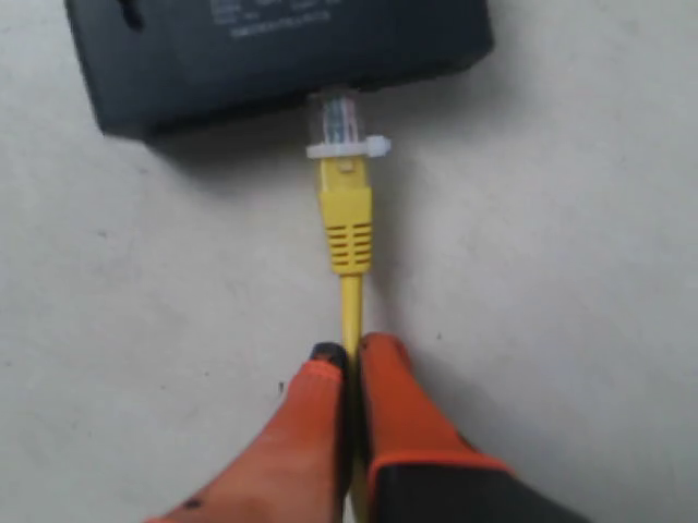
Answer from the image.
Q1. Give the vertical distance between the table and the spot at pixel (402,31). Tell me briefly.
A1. It's 2.5cm up.

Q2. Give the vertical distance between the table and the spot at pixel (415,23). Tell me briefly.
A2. It's 2.5cm up.

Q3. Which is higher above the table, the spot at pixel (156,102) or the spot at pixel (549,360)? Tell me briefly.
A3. The spot at pixel (156,102) is higher.

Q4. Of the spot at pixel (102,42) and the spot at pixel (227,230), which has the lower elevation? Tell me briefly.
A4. The spot at pixel (227,230) is lower.

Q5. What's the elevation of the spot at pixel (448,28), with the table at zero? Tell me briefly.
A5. Its height is 2.5cm.

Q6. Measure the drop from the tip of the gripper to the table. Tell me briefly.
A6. I'd estimate 1.8cm.

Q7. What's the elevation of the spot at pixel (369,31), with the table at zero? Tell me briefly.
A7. It's 2.5cm up.

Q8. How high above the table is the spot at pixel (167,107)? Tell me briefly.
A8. Its height is 2.4cm.

